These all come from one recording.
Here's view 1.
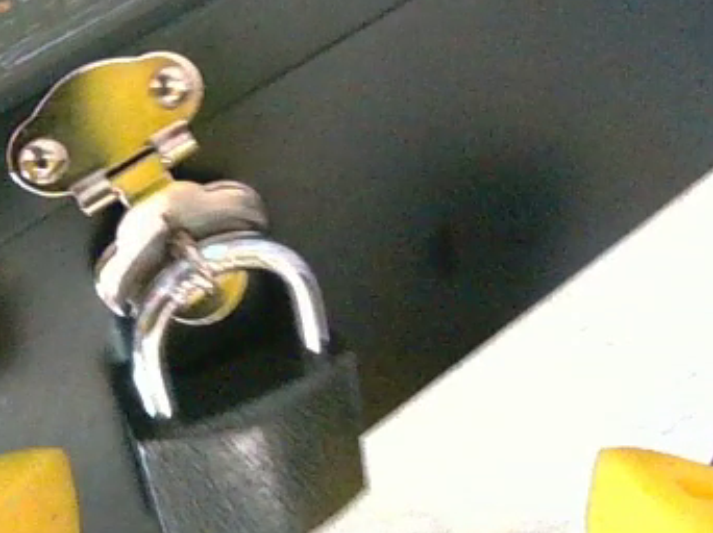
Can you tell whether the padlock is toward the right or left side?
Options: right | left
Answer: left
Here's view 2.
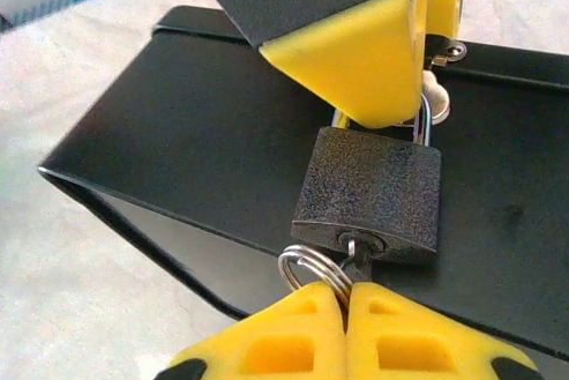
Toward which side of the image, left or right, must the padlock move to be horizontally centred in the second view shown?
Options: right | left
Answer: left
